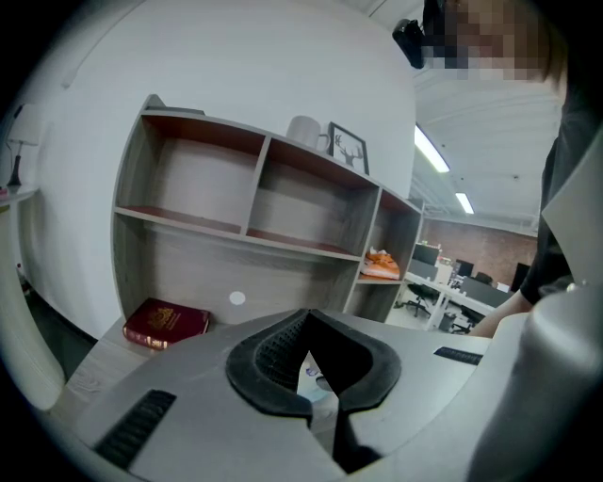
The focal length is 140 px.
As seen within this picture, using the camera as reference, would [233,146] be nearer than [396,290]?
Yes

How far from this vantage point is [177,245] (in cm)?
32.3

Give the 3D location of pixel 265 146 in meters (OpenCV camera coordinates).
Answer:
(-0.078, -0.183, 0.242)

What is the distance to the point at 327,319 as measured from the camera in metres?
0.091

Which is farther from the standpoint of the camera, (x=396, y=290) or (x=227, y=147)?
(x=396, y=290)

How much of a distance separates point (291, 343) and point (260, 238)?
22.4cm

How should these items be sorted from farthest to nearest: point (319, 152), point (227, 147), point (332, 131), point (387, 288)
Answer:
point (387, 288), point (332, 131), point (227, 147), point (319, 152)

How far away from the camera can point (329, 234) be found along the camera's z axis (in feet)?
1.567

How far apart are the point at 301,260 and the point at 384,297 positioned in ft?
1.303

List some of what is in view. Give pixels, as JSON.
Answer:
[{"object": "pack", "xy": [317, 381]}]

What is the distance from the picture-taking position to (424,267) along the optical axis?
77.70 inches

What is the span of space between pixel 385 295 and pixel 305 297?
0.337m

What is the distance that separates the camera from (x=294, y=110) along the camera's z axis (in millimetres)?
351

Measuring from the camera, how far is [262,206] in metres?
0.388

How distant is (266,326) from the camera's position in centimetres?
7.8

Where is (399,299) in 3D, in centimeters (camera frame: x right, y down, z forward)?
(201.3, 127.6, 258.7)

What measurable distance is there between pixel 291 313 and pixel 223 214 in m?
0.351

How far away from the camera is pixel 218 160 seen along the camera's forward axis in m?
0.316
